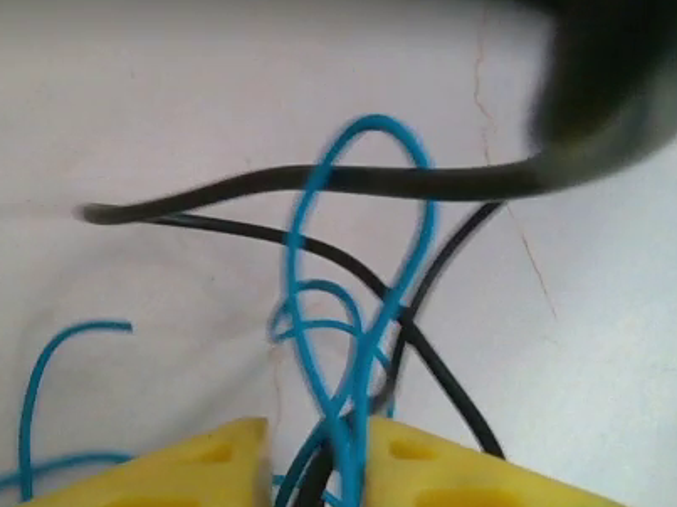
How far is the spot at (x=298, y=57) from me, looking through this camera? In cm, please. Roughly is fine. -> 21cm
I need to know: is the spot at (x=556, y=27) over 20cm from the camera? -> yes
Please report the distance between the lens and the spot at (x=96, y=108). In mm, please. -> 163mm
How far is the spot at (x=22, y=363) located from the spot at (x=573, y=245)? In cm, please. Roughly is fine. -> 19cm
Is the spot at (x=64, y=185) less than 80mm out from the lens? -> no
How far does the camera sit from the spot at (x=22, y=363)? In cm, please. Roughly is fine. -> 13cm
